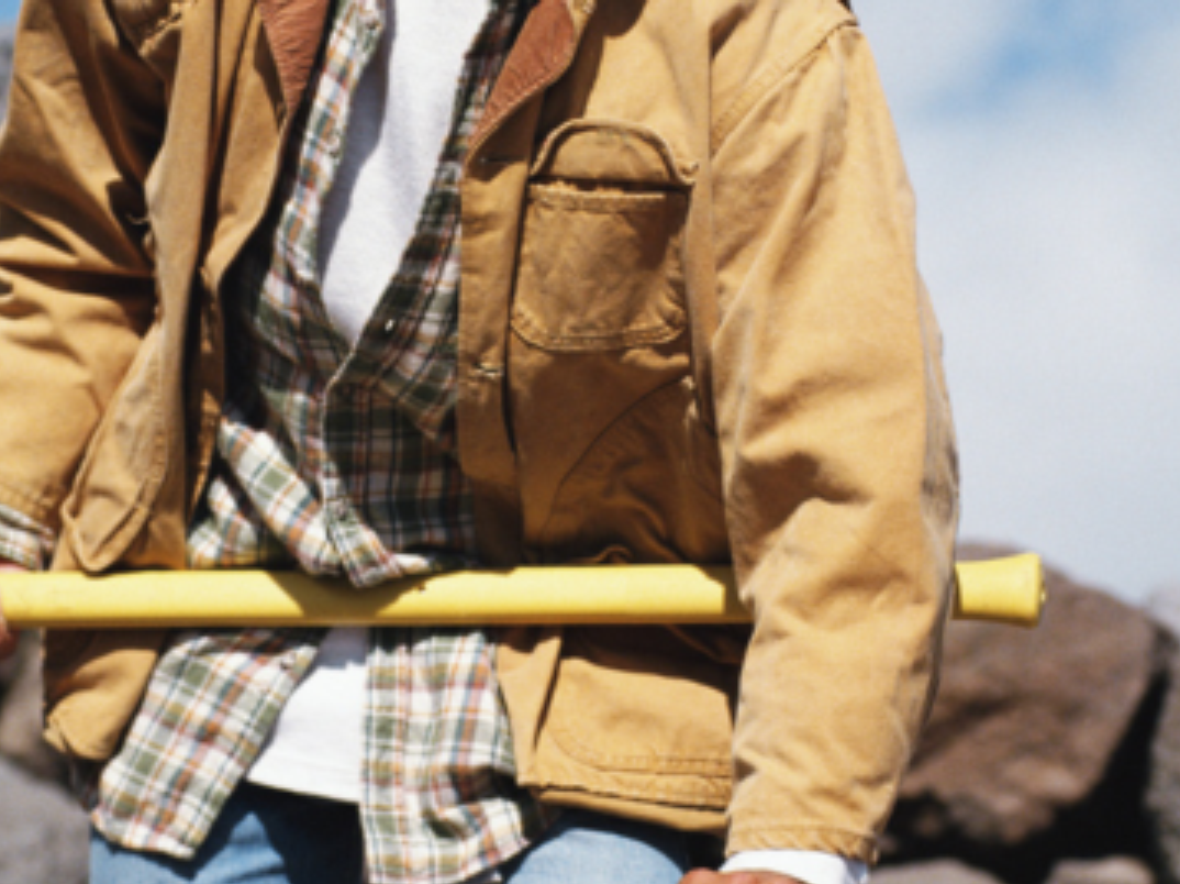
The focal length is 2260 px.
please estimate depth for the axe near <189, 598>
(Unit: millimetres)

1458 millimetres

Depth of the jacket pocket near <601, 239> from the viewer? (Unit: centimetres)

133 centimetres

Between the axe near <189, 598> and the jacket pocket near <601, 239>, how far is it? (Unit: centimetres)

36 centimetres

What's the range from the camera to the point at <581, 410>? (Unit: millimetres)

1365 millimetres

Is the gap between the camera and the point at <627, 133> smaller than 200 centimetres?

yes

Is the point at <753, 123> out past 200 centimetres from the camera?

no

